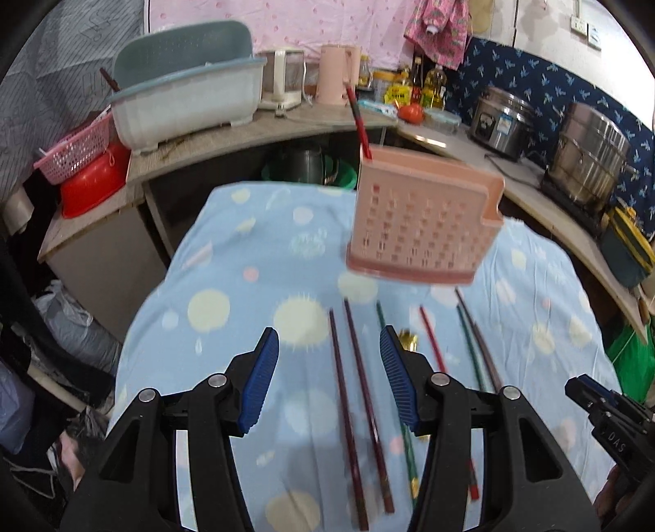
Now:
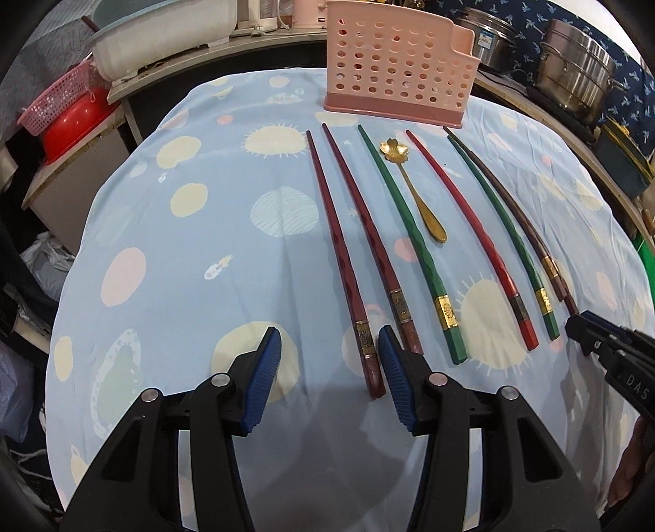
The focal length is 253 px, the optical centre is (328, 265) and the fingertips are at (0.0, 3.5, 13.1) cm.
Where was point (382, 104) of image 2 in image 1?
[402, 271]
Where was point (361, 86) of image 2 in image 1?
[385, 253]
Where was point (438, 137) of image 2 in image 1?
[448, 308]
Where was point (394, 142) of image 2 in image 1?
[406, 335]
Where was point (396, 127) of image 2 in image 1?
[411, 299]
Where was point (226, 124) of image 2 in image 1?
[253, 281]
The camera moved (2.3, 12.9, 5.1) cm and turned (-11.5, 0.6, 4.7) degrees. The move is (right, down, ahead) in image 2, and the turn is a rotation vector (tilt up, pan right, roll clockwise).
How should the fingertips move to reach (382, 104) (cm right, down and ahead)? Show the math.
Same point in image 1: (402, 271)
Lens distortion: too large to triangulate
Depth by eye ≈ 25.2 cm
Right of the camera ≈ 6.5 cm
Down from the camera ≈ -19.3 cm
From the fingertips = (right, down, depth) − fingertips = (6.5, -19.3, 25.2) − (0.0, 3.5, 13.1) = (6.5, -22.8, 12.1) cm
Between the fingers? no
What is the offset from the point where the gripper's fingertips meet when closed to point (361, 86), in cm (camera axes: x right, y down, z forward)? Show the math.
Same point in image 1: (385, 253)
Lens distortion: too large to triangulate
Depth by eye ≈ 23.7 cm
Right of the camera ≈ 3.8 cm
Down from the camera ≈ -20.9 cm
From the fingertips = (right, down, depth) − fingertips = (3.8, -20.9, 23.7) − (0.0, 3.5, 13.1) = (3.8, -24.4, 10.6) cm
Between the fingers? no
